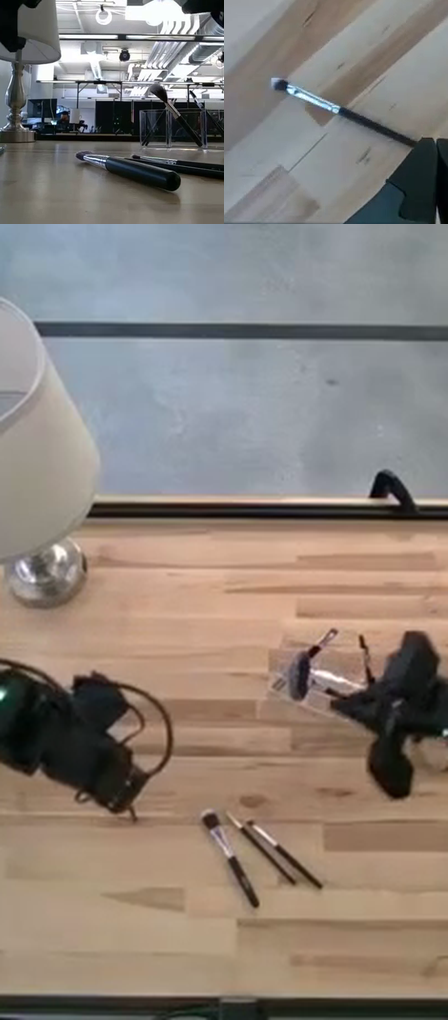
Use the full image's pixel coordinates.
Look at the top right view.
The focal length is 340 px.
Operator: From this vantage point, how far off is the thin brush at (341, 111) in centimetres?
Robot: 25.7
Operator: Taking pixel (430, 174) as the closer one, how much farther is pixel (234, 63) in centimetres?
Robot: 18.9
Operator: How far away from the viewer does pixel (336, 218) sit in centimetres?
Robot: 26.4
Operator: If I'm looking through this camera, how far away is pixel (409, 119) in centimetres?
Robot: 25.4
Operator: What's the depth to pixel (249, 104) in centimetres?
Robot: 26.5
Operator: How far away from the viewer does pixel (372, 132) sit in centimetres?
Robot: 25.7
Operator: How distant is pixel (389, 132) from the thin brush at (341, 111) in centimetres?
Robot: 3.9
